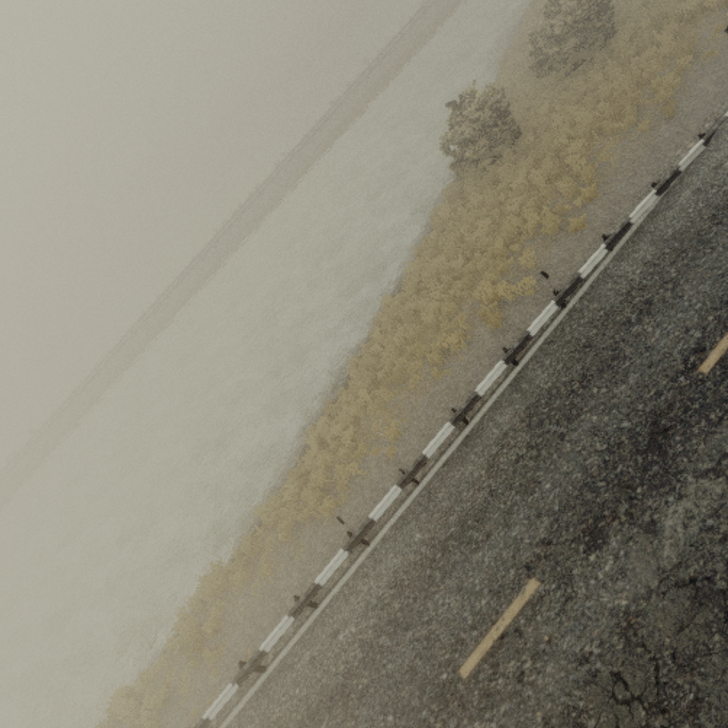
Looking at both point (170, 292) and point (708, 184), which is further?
point (170, 292)

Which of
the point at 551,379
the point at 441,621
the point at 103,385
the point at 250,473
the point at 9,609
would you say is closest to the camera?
the point at 441,621

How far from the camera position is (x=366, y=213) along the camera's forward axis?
24708 millimetres

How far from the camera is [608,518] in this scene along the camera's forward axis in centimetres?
882

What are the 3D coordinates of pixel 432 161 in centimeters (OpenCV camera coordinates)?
(347, -1032, 2295)

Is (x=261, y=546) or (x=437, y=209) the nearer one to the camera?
(x=261, y=546)

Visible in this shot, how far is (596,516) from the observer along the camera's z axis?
8.97 m

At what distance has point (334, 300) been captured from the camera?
21664mm

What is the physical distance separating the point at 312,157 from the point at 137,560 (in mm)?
29522

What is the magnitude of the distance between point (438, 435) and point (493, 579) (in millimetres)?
3291

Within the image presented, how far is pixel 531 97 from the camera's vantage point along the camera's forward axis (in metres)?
19.3

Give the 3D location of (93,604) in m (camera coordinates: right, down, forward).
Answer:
(-11.65, 10.24, 20.62)

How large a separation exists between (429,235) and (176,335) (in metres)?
23.6

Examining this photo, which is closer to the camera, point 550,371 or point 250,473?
point 550,371

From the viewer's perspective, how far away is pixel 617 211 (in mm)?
13046

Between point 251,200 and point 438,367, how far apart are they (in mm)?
28907

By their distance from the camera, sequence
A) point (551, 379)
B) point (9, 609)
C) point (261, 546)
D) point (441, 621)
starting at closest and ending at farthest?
point (441, 621), point (551, 379), point (261, 546), point (9, 609)

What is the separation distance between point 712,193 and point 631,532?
851 centimetres

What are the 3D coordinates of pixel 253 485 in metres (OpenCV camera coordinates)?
(-4.15, 4.45, 17.60)

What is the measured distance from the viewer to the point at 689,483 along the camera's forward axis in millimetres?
8308

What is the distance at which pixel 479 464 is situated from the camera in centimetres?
1125
